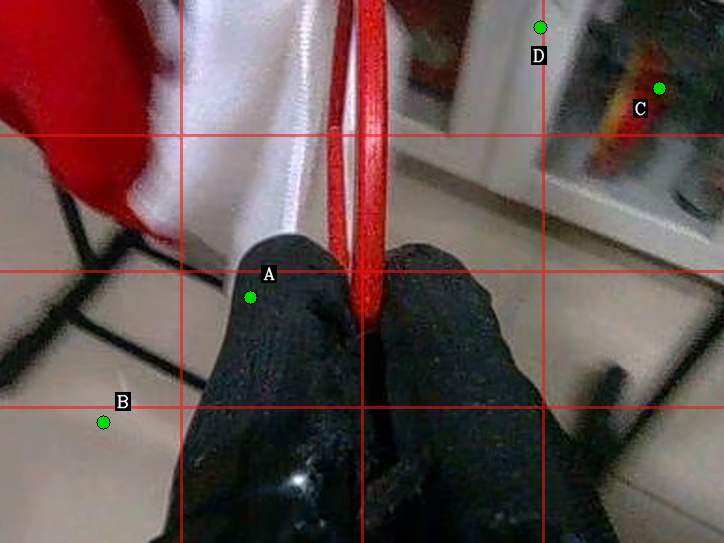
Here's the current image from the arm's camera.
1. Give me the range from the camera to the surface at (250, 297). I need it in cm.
8.0
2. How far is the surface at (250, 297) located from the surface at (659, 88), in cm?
99.5
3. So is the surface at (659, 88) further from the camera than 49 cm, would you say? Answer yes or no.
yes
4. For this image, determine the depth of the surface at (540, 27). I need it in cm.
92.3
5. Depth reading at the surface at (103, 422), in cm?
91.5
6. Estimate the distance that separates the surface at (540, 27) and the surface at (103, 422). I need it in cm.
71.5
